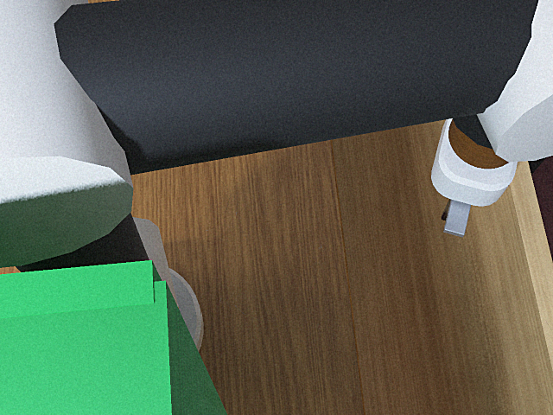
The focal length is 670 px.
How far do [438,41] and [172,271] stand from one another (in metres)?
0.415

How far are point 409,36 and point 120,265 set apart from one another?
16.9 cm

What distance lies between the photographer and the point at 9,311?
183mm

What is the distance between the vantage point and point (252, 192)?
0.716 meters

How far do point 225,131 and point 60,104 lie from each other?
0.226 ft

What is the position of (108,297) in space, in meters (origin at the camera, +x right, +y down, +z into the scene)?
(-0.046, 0.025, 0.185)

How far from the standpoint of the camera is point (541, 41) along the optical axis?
30.3 cm

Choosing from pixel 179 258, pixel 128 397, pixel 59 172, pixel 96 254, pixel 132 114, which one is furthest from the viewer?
pixel 179 258

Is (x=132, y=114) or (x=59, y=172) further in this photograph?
(x=132, y=114)

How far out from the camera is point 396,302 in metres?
1.016

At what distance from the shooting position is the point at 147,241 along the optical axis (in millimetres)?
536

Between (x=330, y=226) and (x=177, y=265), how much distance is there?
0.164 m

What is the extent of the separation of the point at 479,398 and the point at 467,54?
46.5cm

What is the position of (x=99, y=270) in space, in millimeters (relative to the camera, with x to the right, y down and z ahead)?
(-50, 18, 188)

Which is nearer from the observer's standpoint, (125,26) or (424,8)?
(125,26)

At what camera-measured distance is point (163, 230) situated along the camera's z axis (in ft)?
2.289

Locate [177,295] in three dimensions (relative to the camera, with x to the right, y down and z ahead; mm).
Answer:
(-94, 83, 636)

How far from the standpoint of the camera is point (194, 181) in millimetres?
720

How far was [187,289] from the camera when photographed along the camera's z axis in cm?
63.8

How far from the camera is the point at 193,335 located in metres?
0.621

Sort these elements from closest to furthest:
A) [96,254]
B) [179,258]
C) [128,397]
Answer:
[128,397]
[96,254]
[179,258]

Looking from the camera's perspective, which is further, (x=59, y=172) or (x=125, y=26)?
(x=125, y=26)

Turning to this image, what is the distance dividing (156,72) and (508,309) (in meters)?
0.428
